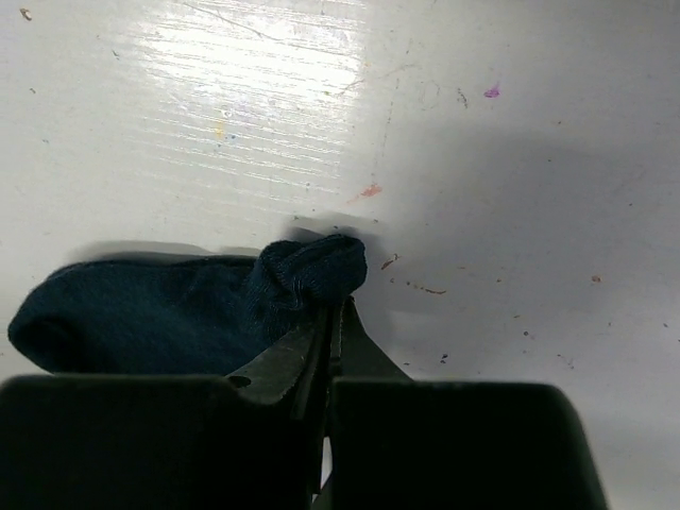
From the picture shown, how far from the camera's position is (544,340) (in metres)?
0.147

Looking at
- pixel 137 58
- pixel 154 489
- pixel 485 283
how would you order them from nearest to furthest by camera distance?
pixel 154 489
pixel 137 58
pixel 485 283

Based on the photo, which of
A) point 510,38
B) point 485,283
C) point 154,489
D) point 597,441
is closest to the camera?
point 154,489

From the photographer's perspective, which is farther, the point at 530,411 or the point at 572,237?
the point at 572,237

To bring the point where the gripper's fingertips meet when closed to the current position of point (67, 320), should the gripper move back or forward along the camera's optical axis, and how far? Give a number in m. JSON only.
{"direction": "forward", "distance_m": 0.030}

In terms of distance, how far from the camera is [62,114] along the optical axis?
0.422 ft

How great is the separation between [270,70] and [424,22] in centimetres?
4.0

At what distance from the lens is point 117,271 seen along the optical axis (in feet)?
0.526

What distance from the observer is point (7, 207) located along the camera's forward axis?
162mm

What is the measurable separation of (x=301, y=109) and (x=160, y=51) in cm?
4.0

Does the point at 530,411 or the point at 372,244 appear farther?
the point at 372,244

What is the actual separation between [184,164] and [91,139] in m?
0.032

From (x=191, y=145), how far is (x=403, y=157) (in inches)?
2.52

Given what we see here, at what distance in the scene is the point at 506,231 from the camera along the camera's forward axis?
0.122m

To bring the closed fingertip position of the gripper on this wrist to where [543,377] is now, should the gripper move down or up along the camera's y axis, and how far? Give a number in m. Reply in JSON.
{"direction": "down", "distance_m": 0.030}

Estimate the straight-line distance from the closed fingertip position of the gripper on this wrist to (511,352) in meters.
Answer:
0.068

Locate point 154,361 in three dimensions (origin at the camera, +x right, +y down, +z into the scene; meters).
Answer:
(-0.086, 0.048, 0.184)

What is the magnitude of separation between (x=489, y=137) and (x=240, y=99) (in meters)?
0.067

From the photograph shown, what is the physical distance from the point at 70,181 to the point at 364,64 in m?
0.114

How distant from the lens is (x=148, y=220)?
0.151 m

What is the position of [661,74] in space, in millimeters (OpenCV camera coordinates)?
(67, -38, 89)

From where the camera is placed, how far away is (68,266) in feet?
0.578

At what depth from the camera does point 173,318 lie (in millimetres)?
167

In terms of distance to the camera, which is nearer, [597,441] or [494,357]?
[494,357]

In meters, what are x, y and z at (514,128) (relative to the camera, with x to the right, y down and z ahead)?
(0.041, -0.031, 0.103)

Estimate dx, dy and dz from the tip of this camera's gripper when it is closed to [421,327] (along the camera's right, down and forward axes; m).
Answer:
(0.032, 0.010, 0.007)

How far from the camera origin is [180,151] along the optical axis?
0.422ft
